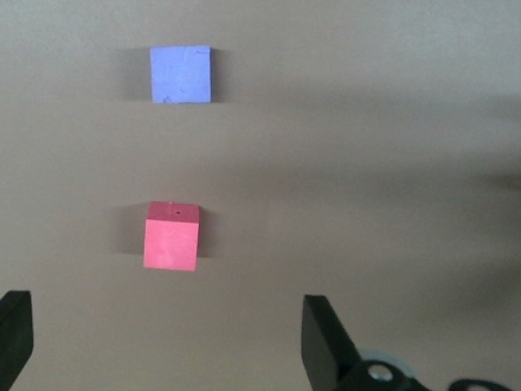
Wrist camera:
Pushing it away from the image centre, which direction does the pinkish-red cube at pixel (169, 241) go: right or left?
A: left
B: right
A
With y measured downward from the top of the image, whose center has the higher y number, the blue-purple cube at pixel (181, 75) or the pinkish-red cube at pixel (169, 241)?
A: the blue-purple cube
B: the pinkish-red cube
B
Rotate the picture 90 degrees clockwise: which edge, bottom or top, is the blue-purple cube at pixel (181, 75) now closer to?
A: top
B: bottom
A
